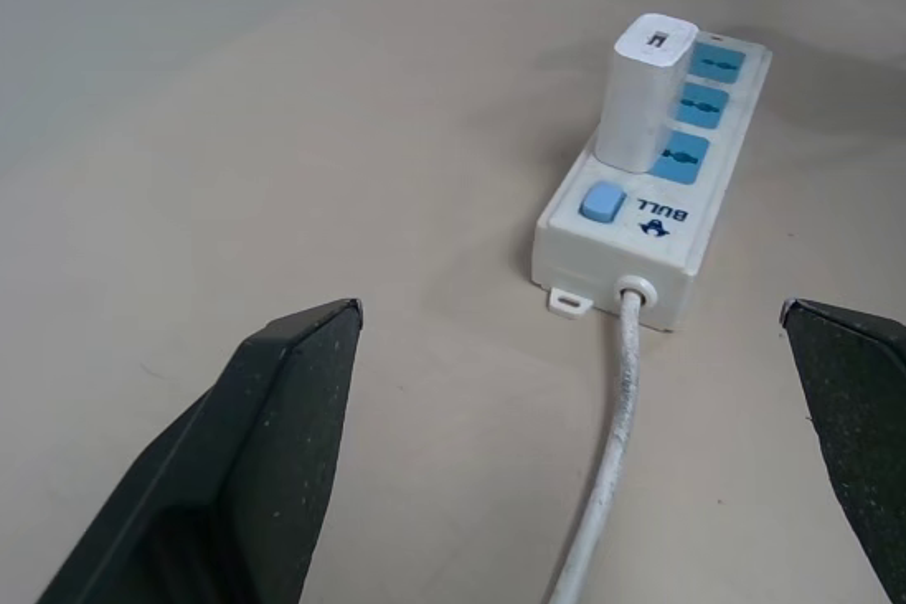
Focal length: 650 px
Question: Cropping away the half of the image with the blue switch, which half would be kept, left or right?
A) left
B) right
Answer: A

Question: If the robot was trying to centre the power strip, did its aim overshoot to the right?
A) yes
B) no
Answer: B

